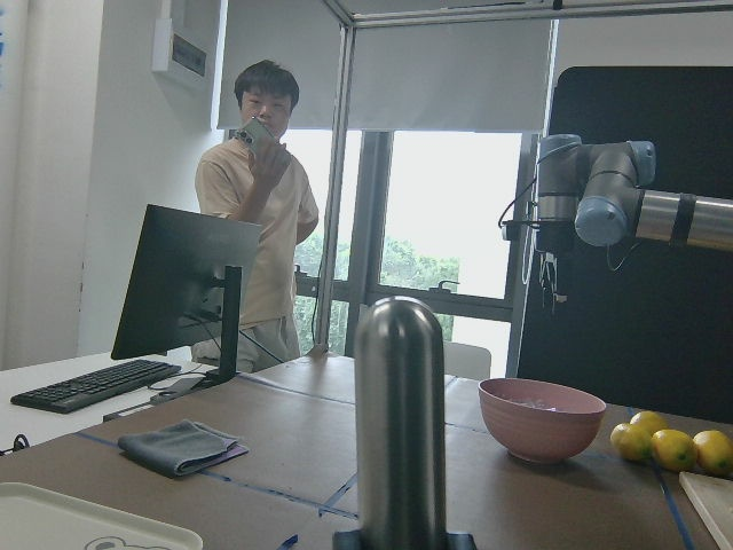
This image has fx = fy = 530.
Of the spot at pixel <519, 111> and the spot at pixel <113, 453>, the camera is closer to the spot at pixel <113, 453>.
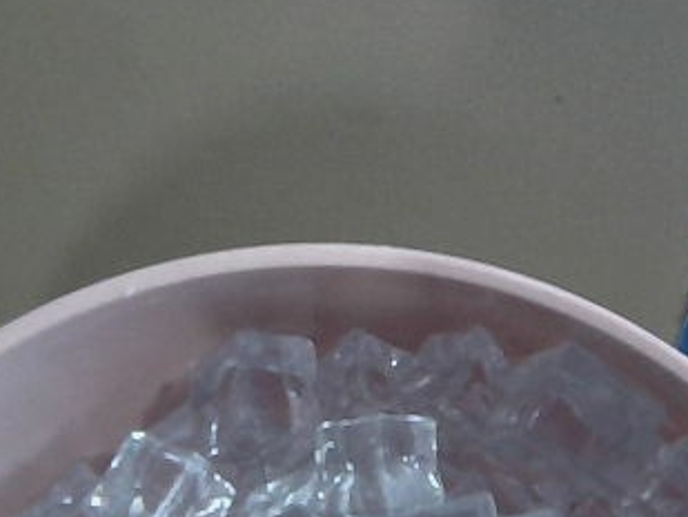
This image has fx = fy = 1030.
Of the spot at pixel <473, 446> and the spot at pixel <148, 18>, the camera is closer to the spot at pixel <473, 446>.
